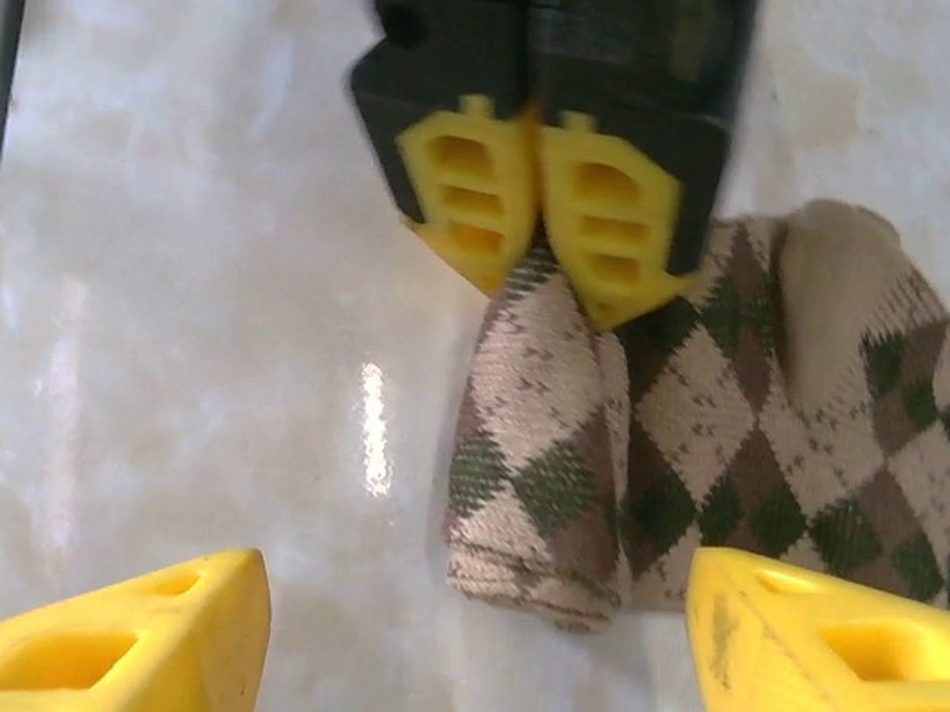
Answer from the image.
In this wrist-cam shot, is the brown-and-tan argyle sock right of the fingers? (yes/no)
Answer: yes
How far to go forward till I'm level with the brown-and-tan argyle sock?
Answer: 6.0 cm
